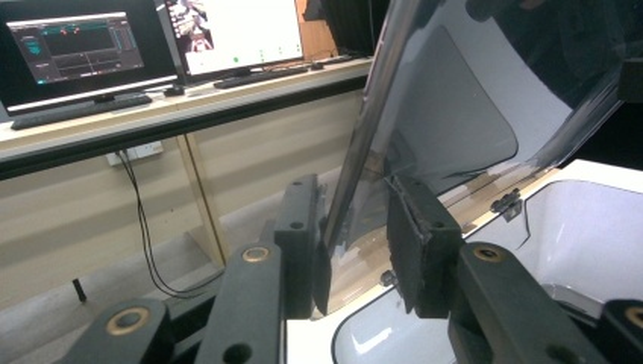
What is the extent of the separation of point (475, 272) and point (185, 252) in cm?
168.4

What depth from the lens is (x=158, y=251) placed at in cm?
159.3

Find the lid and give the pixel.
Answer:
(455,114)

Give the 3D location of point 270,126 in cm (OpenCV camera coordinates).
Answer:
(-21.9, -23.8, 140.6)

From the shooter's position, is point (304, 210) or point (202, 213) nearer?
point (304, 210)

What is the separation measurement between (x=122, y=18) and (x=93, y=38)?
0.132 m

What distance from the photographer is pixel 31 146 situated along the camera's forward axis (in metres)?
0.747

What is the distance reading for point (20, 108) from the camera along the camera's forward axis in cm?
119.2

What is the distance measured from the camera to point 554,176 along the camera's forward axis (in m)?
0.245

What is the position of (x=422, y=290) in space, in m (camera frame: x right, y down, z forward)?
(0.023, 0.025, 0.077)

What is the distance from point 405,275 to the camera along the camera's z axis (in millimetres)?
85

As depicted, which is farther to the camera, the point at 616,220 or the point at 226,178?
the point at 226,178

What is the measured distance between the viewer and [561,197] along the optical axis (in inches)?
9.66

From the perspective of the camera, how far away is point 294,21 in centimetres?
162.4

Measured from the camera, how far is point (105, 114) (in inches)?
45.03

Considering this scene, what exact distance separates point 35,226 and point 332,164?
116.8 cm

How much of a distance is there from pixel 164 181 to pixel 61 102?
52.3 centimetres

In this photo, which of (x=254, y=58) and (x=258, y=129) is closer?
(x=258, y=129)
